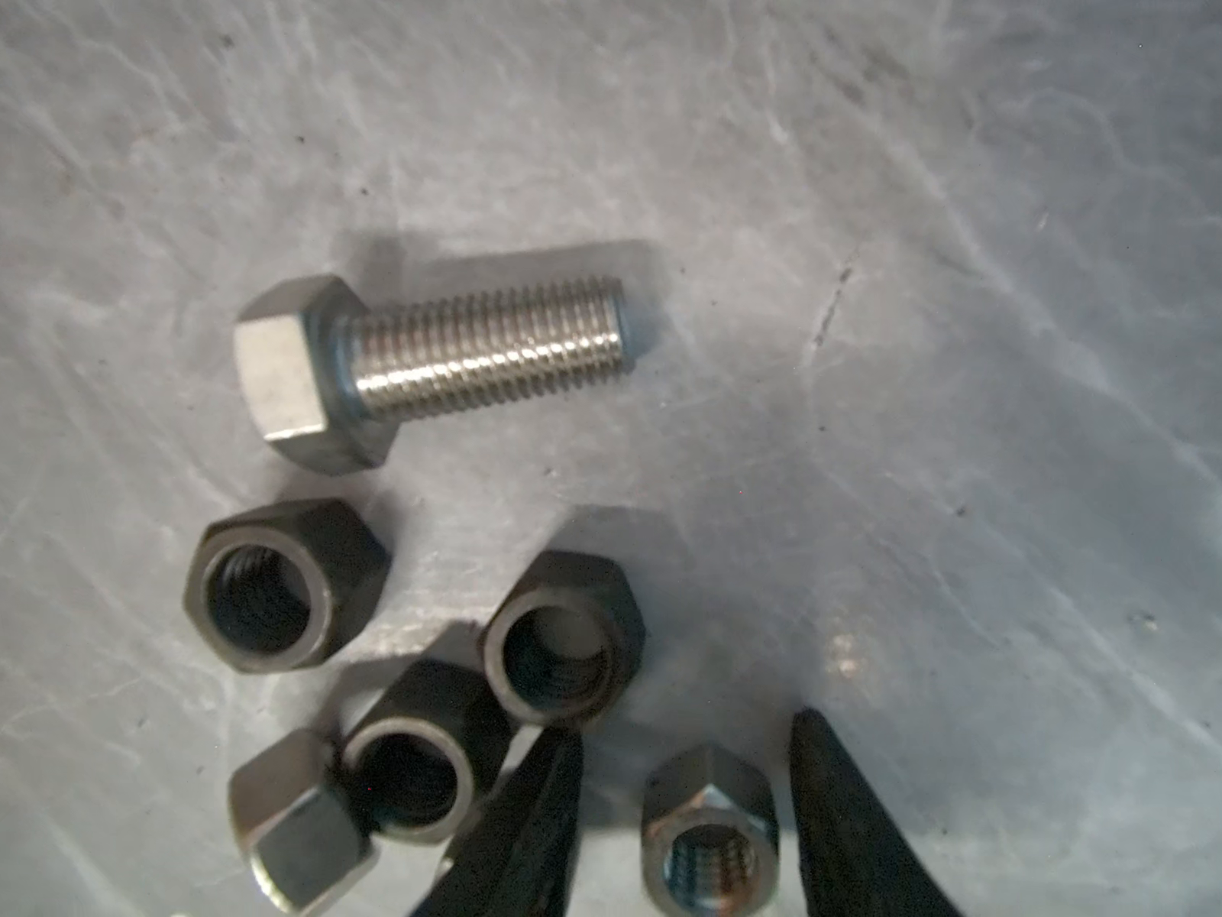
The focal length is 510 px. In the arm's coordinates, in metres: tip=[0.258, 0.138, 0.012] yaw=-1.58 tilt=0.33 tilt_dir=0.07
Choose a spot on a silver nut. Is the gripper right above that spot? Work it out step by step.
Silver nut: at (695, 851)
Where the gripper would land: (681, 728)
Offset right in the picture ~ 0.002 m
Offset up in the picture ~ -0.021 m
Picture right, in the arm's axes = (cos(yaw), sin(yaw)) = (cos(-1.58), sin(-1.58)) = (-0.009, -1.000)
Picture up, in the arm's axes = (-sin(yaw), cos(yaw)) = (1.000, -0.009)
Move = offset right * picture right + offset up * picture up = 0.002 * (-0.009, -1.000) + (-0.021) * (1.000, -0.009) = (-0.021, -0.002) m
New position = tip + move = (0.258, 0.138) + (-0.021, -0.002) = (0.237, 0.136) m
Length of the move = sqrt((-0.021)**2 + (-0.002)**2) = 0.021 m
Lined up (within 0.02 m)? 0.021 >= 0.02, so no
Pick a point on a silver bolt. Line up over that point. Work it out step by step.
Silver bolt: at (343, 371)
Where the gripper would land: (681, 728)
Offset right in the picture ~ -0.044 m
Offset up in the picture ~ 0.063 m
Picture right, in the arm's axes = (cos(yaw), sin(yaw)) = (cos(-1.58), sin(-1.58)) = (-0.009, -1.000)
Picture up, in the arm's axes = (-sin(yaw), cos(yaw)) = (1.000, -0.009)
Move = offset right * picture right + offset up * picture up = -0.044 * (-0.009, -1.000) + 0.063 * (1.000, -0.009) = (0.063, 0.043) m
New position = tip + move = (0.258, 0.138) + (0.063, 0.043) = (0.321, 0.181) m
Length of the move = sqrt(0.063**2 + 0.043**2) = 0.076 m
Lined up before the move (within 0.02 m)? 0.076 >= 0.02, so no
